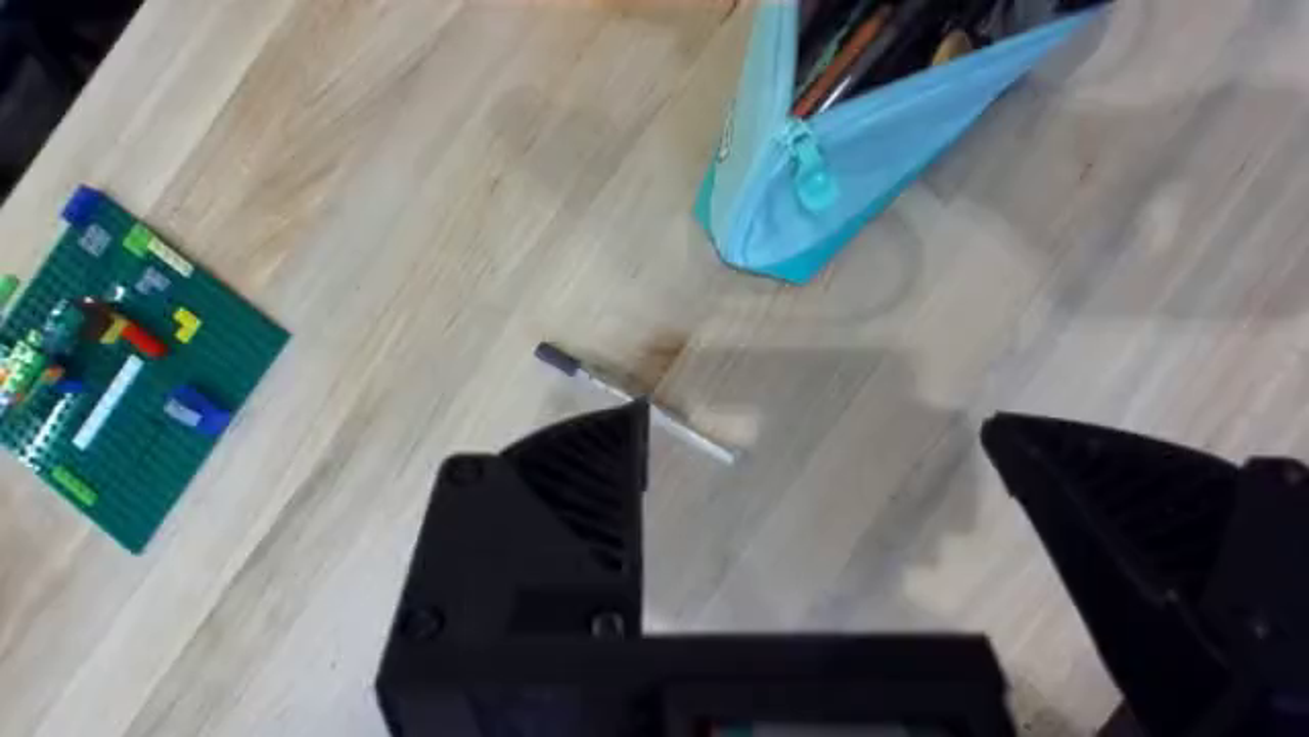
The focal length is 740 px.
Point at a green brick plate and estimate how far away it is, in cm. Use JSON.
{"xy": [113, 369], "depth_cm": 44.6}
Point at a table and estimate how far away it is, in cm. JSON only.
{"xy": [410, 205], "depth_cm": 44.1}
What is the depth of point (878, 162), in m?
0.365
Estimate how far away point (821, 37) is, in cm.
38.4
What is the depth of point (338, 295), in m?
0.442
